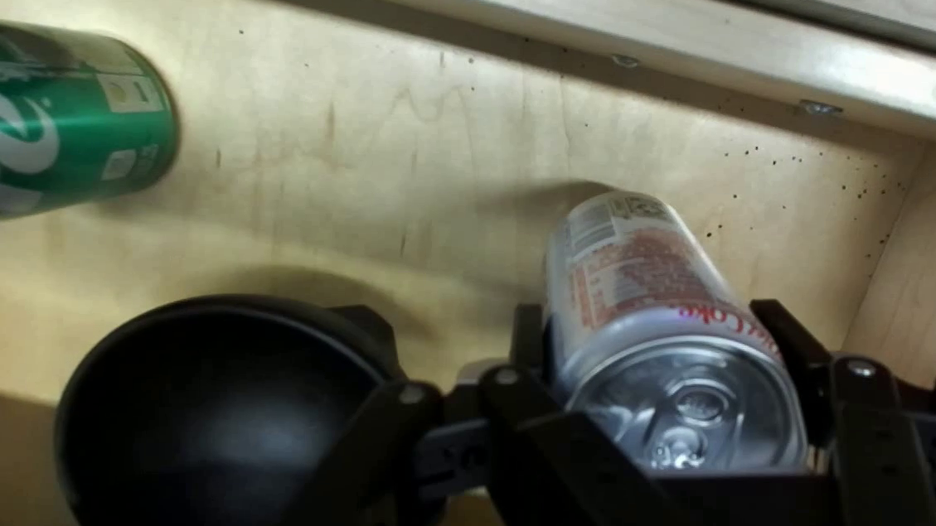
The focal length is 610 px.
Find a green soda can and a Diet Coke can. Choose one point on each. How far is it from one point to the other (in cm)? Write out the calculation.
Green soda can: at (87, 124), depth ≈ 17.5 cm
Diet Coke can: at (654, 269), depth ≈ 14.9 cm
Offset in the image plane ≈ 16.3 cm
Depth offset = 17.5 - 14.9 = 2.6 cm
Total distance = √(offset in the image plane² + depth offset²) = √(16.3² + 2.6²) = 16.5 cm
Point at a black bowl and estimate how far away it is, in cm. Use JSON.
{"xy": [190, 393], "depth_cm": 21.4}
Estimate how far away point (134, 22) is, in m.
0.211
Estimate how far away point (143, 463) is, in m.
0.214
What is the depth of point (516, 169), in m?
0.224
